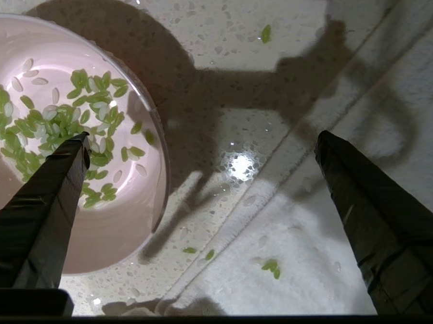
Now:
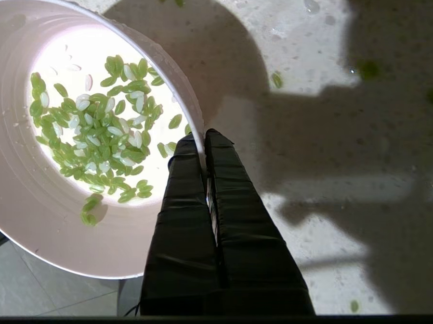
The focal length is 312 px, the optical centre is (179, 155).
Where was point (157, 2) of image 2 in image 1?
out of view
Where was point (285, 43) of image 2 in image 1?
out of view
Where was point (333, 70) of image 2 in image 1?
out of view
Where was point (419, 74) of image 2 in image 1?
out of view
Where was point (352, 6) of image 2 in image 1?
out of view
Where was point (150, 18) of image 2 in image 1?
out of view
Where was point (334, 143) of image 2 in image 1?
out of view
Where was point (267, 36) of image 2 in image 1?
out of view
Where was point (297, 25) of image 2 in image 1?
out of view
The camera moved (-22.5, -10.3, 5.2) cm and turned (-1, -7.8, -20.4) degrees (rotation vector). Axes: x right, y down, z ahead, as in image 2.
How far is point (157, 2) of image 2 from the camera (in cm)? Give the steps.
Match in image 1: out of view, so can't triangulate
Depth: about 15.7 cm
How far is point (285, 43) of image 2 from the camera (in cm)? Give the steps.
Match in image 1: out of view, so can't triangulate
Depth: about 14.1 cm
